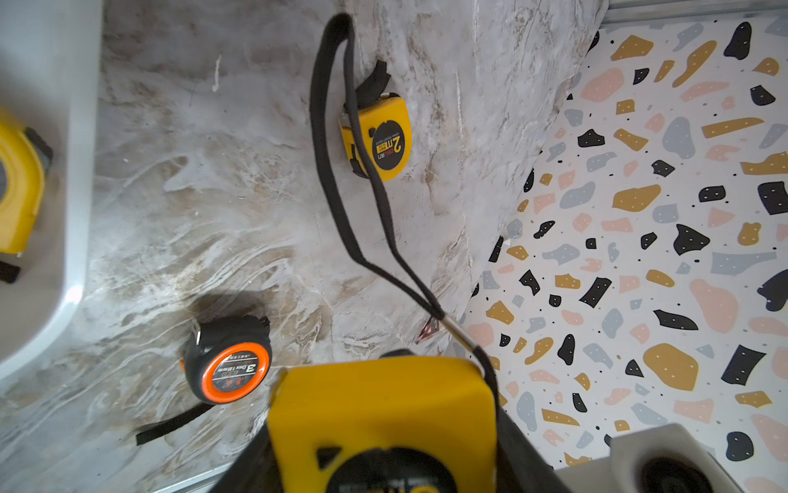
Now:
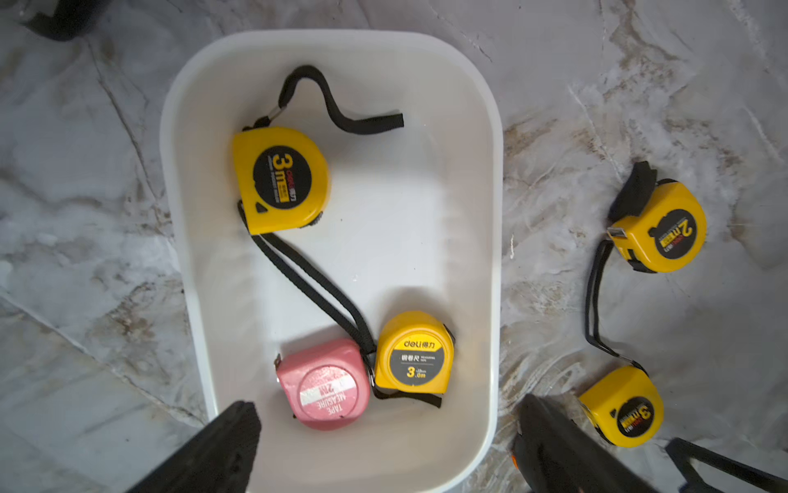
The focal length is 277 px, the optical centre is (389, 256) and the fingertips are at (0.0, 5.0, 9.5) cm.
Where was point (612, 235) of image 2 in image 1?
[342, 125]
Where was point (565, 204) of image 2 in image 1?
[301, 59]
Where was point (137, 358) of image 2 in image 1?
out of view
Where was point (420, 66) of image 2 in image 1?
out of view
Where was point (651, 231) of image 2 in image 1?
[371, 131]
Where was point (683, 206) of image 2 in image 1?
[399, 121]
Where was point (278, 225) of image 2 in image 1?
out of view
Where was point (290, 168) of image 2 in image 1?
out of view
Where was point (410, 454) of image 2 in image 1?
out of view
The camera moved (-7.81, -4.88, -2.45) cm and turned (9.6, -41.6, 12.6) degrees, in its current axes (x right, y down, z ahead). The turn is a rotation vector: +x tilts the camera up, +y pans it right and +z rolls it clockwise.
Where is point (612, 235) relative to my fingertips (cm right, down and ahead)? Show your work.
Match in image 1: (342, 125)
Lens distortion: small
Without the rotation = (342, 125) rotated by (-9.6, 41.6, -12.6) degrees = (530, 158)
Disparity in x = 530 − 612 = -82 px
Pixels from centre = 530 − 389 = 141 px
Depth = (focal length × move right − pixels from centre × move ahead) / disparity = (277 × (-7.81) − 141 × (-2.45)) / (-82) = (-2163.37 − (-345.45)) / (-82) = -1817.92 / (-82) = 22.2 cm
Right of the camera ≈ 18.0 cm
Down from the camera ≈ -1.6 cm
From the fingertips = (right, down, depth) − fingertips = (18.0, -1.6, 22.2) − (0.0, 5.0, 9.5) = (18.0, -6.6, 12.7) cm
Between the fingers? no
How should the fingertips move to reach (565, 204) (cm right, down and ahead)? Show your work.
Match in image 1: (301, 59)
Lens distortion: small
Without the rotation = (301, 59) rotated by (-9.6, 41.6, -12.6) degrees = (475, 123)
Disparity in x = 475 − 565 = -90 px
Pixels from centre = 475 − 389 = 86 px
Depth = (focal length × move right − pixels from centre × move ahead) / disparity = (277 × (-7.81) − 86 × (-2.45)) / (-90) = (-2163.37 − (-210.7)) / (-90) = -1952.67 / (-90) = 21.7 cm
Right of the camera ≈ 13.8 cm
Down from the camera ≈ -3.8 cm
From the fingertips = (right, down, depth) − fingertips = (13.8, -3.8, 21.7) − (0.0, 5.0, 9.5) = (13.8, -8.8, 12.2) cm
Between the fingers? no
